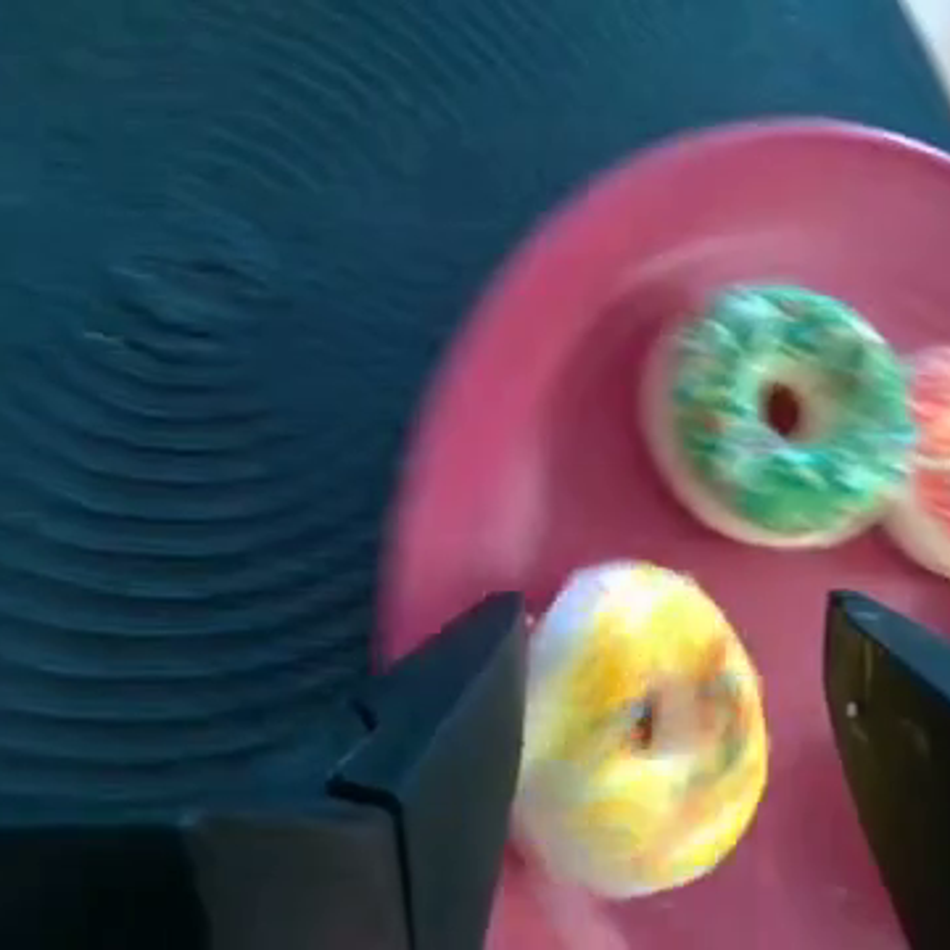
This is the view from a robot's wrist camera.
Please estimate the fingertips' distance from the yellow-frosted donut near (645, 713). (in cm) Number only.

1.3

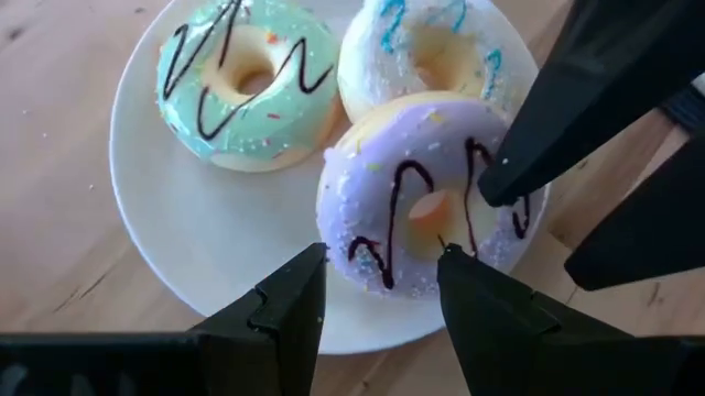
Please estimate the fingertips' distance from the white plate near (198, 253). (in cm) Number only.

9.6

